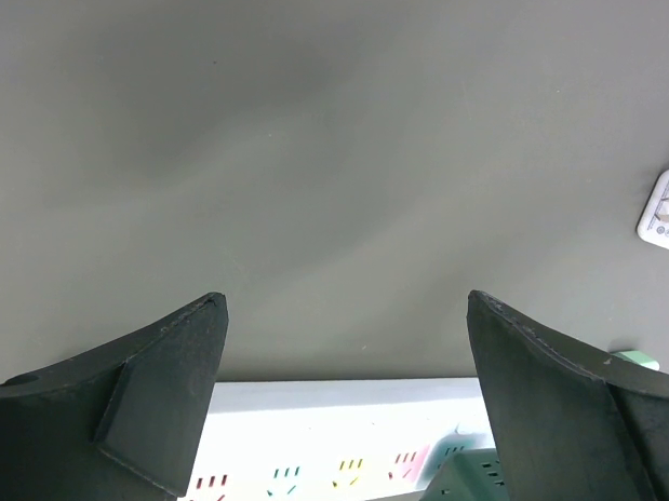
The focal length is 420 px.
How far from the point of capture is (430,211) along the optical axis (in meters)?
0.24

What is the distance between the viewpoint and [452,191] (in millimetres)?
245

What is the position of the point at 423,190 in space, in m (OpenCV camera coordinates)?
(0.050, -0.034, 0.237)

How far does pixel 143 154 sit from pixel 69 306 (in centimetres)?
7.6

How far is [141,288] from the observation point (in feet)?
0.65

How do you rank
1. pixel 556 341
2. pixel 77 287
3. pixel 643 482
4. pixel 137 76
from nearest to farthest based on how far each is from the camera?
pixel 643 482 < pixel 556 341 < pixel 137 76 < pixel 77 287

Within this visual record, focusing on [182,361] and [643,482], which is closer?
[643,482]

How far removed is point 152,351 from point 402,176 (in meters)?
0.17

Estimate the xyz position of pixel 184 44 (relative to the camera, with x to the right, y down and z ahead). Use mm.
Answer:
(-60, -82, 168)

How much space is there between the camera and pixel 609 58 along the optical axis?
253 mm

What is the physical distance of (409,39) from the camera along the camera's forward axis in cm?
20.1

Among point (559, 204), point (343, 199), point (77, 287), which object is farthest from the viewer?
point (559, 204)

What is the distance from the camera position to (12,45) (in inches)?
5.85

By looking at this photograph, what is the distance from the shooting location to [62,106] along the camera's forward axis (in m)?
0.16

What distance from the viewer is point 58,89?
6.22 inches

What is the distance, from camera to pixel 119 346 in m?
0.10

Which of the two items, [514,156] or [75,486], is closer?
[75,486]

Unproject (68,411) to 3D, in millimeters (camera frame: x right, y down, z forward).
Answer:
(-43, 26, 68)

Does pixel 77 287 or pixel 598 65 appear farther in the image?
pixel 598 65

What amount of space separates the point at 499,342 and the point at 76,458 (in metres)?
0.10

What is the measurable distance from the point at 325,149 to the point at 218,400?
135 millimetres

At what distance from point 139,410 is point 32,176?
12.4 cm

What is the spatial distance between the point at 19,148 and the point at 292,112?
10.8cm
